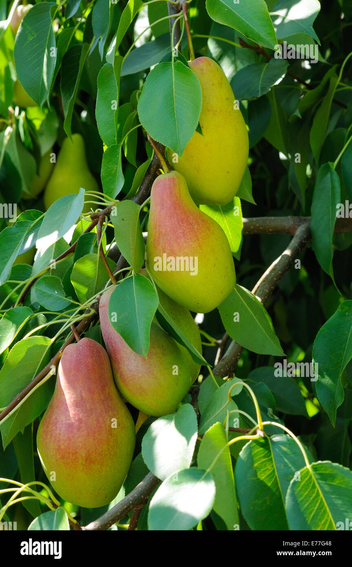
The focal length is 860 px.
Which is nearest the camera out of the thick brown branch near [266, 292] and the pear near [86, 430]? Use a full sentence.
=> In this photo, of the thick brown branch near [266, 292] and the pear near [86, 430], the one closer to the camera is the pear.
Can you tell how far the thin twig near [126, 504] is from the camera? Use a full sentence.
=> Measured from the camera, the thin twig near [126, 504] is 0.544 m away.
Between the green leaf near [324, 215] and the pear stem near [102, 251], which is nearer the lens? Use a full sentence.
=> Weighing the pear stem near [102, 251] against the green leaf near [324, 215] for camera distance, the nearer is the pear stem.
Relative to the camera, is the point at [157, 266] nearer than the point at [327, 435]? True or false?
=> true
